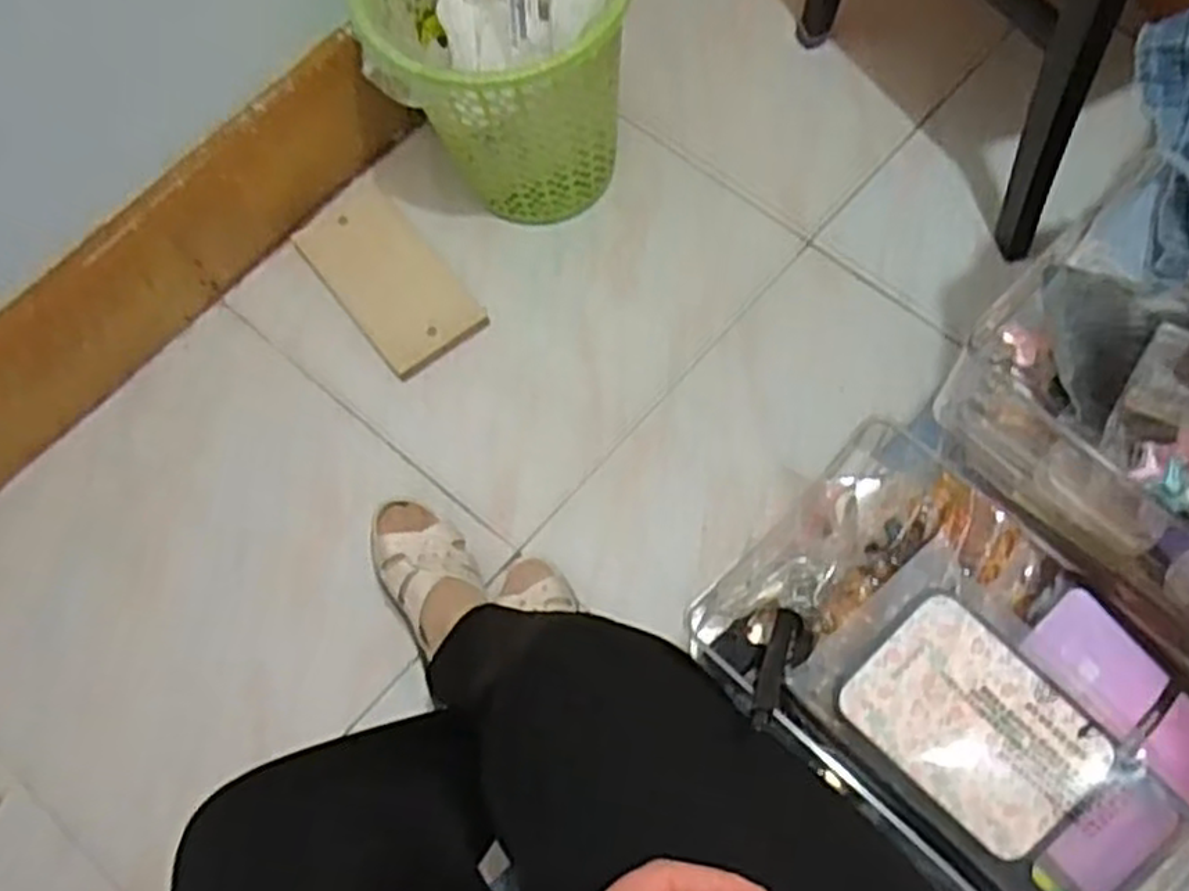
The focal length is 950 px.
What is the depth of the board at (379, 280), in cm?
111.5
